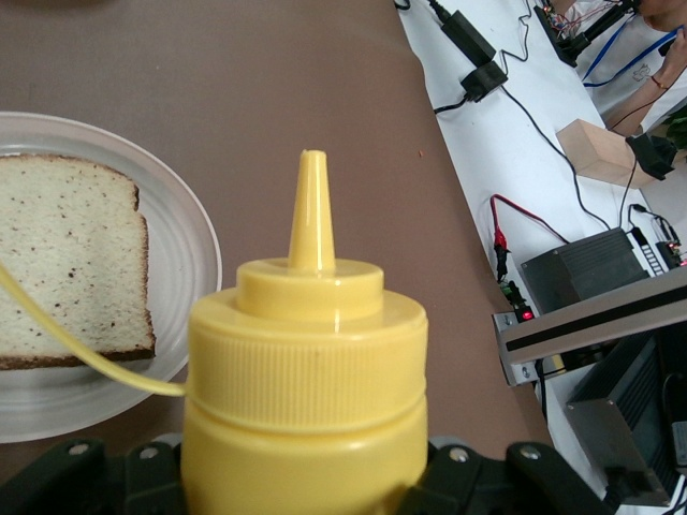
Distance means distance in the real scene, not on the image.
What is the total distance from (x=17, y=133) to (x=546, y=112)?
2.952 feet

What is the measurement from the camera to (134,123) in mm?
329

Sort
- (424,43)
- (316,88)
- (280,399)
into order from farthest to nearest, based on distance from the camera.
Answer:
1. (424,43)
2. (316,88)
3. (280,399)

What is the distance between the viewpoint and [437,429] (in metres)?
0.37

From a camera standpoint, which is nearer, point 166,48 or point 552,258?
point 166,48

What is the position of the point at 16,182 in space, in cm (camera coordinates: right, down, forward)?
(-20.0, -4.7, 25.0)

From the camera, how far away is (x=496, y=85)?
703mm

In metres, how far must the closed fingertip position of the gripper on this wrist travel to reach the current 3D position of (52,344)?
0.16

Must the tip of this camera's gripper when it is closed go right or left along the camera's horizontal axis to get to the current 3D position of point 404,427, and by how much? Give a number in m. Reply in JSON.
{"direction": "right", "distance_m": 0.023}

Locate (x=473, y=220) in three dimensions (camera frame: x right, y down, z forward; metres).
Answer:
(0.165, -0.051, 0.538)

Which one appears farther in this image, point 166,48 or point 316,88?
point 316,88

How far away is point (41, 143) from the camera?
26.6 centimetres

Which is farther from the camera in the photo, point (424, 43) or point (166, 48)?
point (424, 43)

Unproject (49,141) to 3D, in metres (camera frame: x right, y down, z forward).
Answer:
(-0.194, -0.077, 0.269)

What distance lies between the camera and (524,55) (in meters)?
0.94

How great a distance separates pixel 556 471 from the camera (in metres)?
0.10

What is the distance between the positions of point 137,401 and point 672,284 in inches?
15.49

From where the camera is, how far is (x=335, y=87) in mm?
494

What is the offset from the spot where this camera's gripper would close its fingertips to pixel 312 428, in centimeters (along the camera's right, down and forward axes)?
(0.5, -2.8, -8.6)

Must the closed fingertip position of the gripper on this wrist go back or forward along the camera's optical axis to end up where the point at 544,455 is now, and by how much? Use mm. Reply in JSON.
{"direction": "back", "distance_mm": 62}

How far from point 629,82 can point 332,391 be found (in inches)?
63.46

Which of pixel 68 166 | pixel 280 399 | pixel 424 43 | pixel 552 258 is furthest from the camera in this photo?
pixel 424 43

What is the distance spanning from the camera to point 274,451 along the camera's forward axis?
78 millimetres

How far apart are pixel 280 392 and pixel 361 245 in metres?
0.33

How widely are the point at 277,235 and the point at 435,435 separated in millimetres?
222

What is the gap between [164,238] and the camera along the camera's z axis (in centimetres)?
29.2

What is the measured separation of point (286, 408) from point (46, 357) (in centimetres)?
21.0
